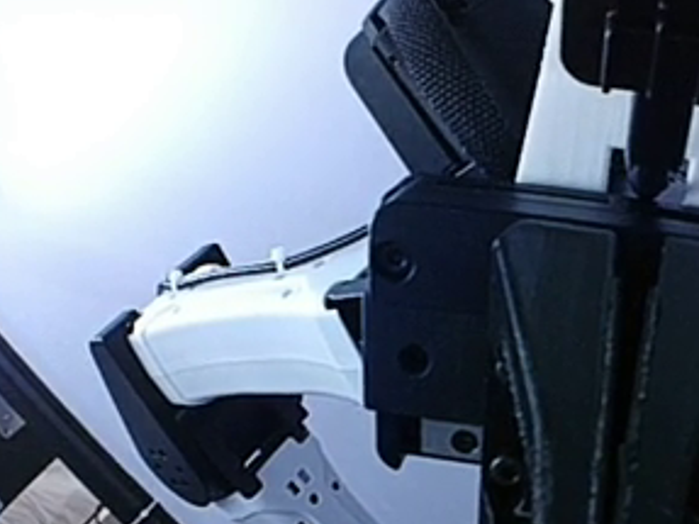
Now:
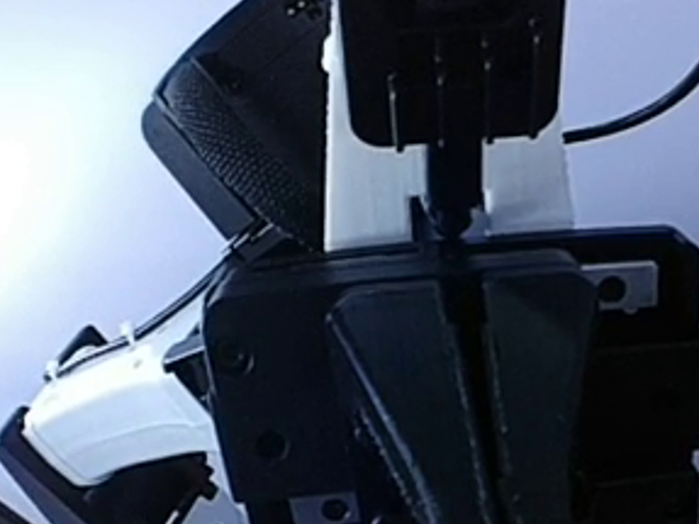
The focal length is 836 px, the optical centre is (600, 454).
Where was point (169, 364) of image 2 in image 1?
[333, 300]
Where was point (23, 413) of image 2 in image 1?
[133, 317]
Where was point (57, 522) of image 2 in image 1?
[137, 434]
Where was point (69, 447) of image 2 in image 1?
[176, 362]
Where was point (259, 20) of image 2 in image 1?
moved
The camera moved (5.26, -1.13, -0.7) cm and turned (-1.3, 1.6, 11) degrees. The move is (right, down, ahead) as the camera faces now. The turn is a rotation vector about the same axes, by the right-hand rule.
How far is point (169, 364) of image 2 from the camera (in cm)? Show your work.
Match in image 1: (333, 300)
Lens distortion: too large to triangulate
Depth: about 32.1 cm
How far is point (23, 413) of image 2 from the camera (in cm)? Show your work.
Match in image 1: (133, 317)
Lens distortion: too large to triangulate
Depth: about 38.9 cm
